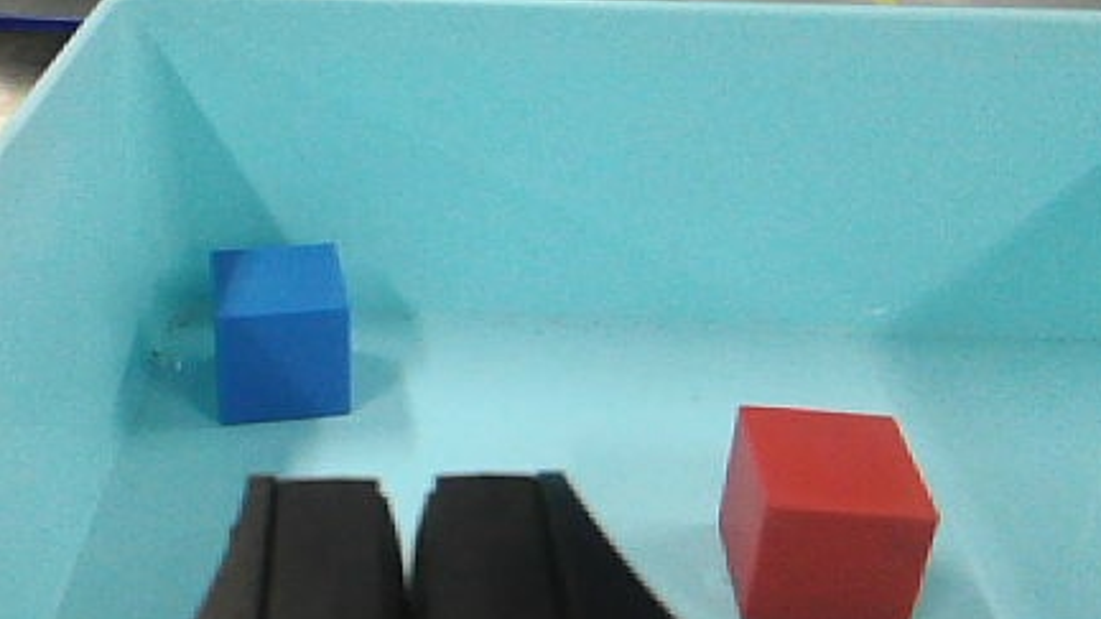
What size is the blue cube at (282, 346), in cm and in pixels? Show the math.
Real span ≈ 4.8 cm
Opposite edges: (277, 245), (287, 418)
Span in the image = √((287 - 277)² + (418 - 245)²) = 173 px
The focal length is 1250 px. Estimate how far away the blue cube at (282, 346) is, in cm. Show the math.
Depth = focal length · real span / span in the image = 1250 · 4.8 / 173 = 34.7 cm
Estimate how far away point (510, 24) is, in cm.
34.8
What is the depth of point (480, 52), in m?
0.351
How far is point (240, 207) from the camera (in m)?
0.374
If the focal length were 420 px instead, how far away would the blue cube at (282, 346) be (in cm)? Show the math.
Depth = focal length · real span / span in the image = 420 · 4.8 / 173 = 11.7 cm
